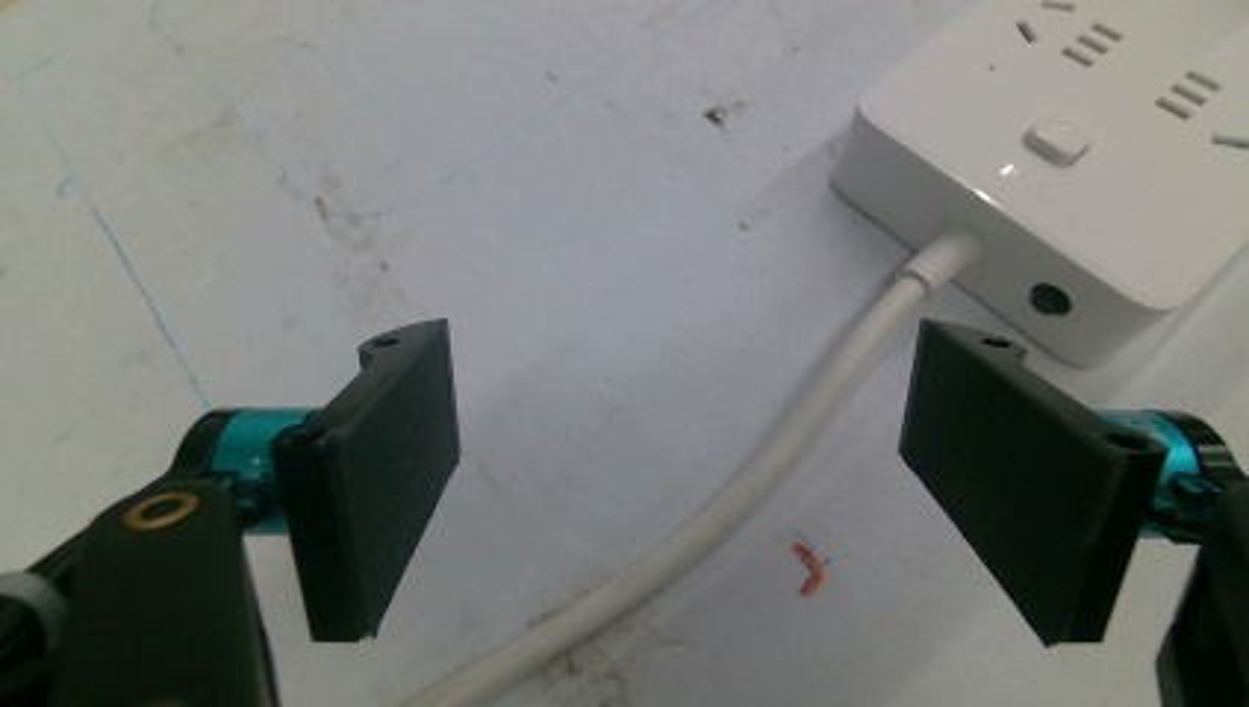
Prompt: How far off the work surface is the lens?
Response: 5.9 in

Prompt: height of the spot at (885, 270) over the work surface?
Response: 0.0 in

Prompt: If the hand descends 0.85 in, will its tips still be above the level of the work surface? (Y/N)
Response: Y

